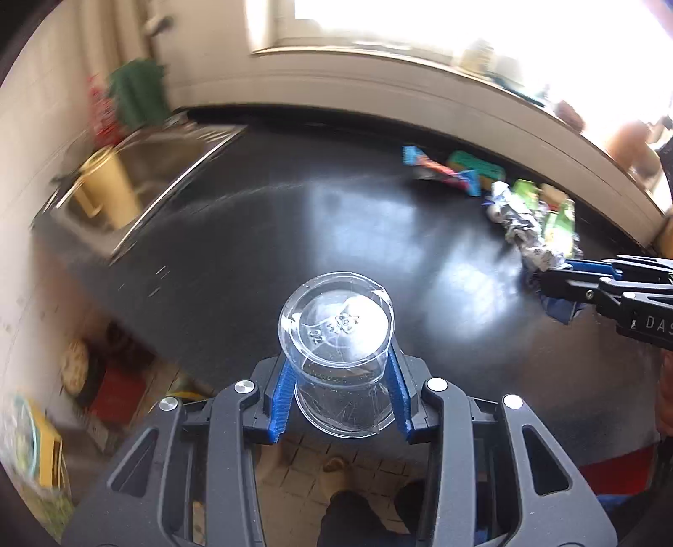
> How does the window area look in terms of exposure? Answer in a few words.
Very bright and overexposed
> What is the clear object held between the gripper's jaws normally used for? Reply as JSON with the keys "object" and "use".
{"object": "clear plastic cup", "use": "holding drinks"}
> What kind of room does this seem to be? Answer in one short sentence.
It looks like a kitchen with a sink set into a counter beneath a window.
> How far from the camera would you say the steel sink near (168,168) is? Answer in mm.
539mm
